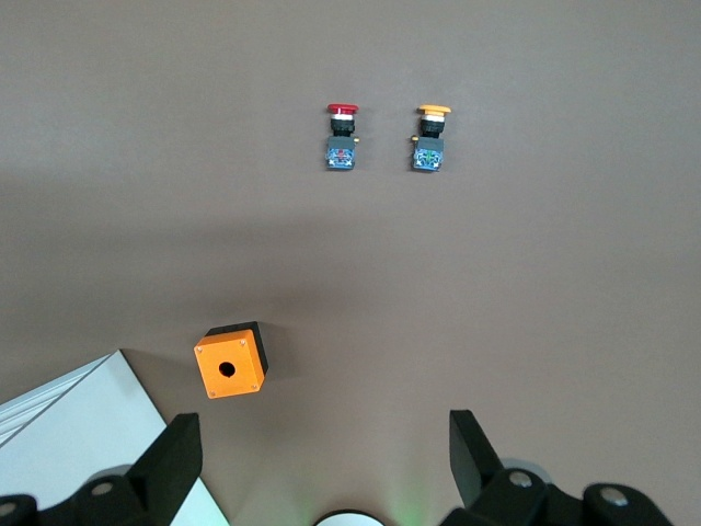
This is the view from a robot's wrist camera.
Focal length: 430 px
Operator: Viewed in portrait after an anticlockwise quarter-turn, does the orange box at column 230, row 353 lie toward the bottom or top?
Robot: bottom
Operator: In a left-to-right mirrored copy of this picture, which half holds the orange box at column 230, row 353: left or right?
Robot: right
